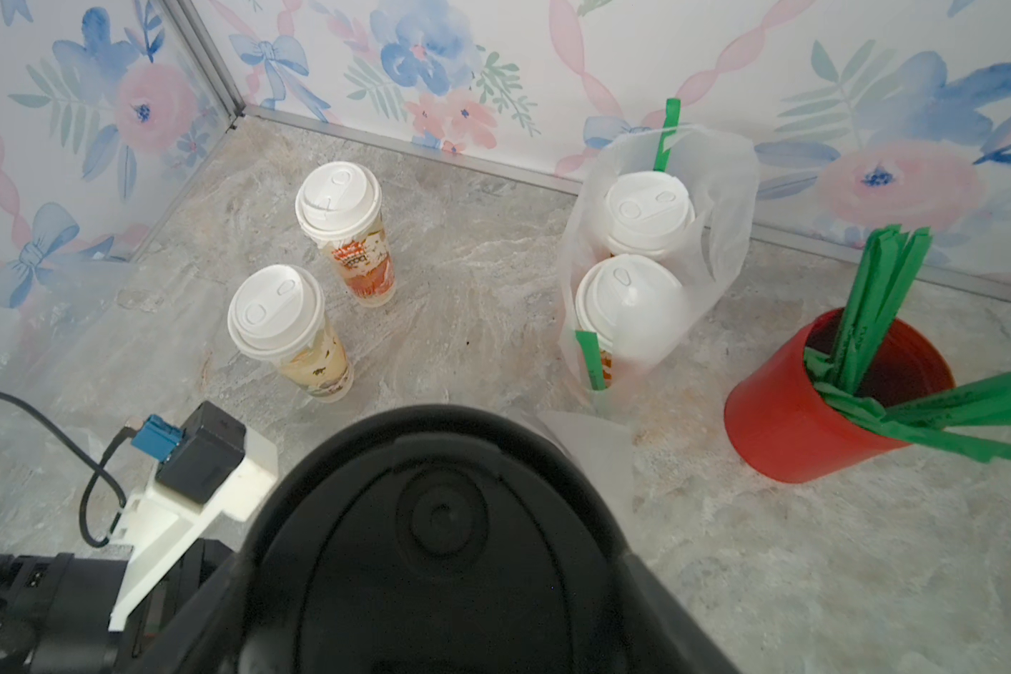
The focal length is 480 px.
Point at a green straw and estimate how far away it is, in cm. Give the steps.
Pixel: (672, 104)
Edges: (661, 171), (675, 98)
Apparent span = sqrt((675 - 661)**2 + (171 - 98)**2) = 74 px
True span ~ 6.2 cm
Depth = focal length * true span / apparent span = 480 * 6.2 / 74 = 40.2 cm
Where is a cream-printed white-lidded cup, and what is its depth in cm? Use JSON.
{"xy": [282, 331], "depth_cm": 42.1}
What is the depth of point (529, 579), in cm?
8.9
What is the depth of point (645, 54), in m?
0.531
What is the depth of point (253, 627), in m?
0.077
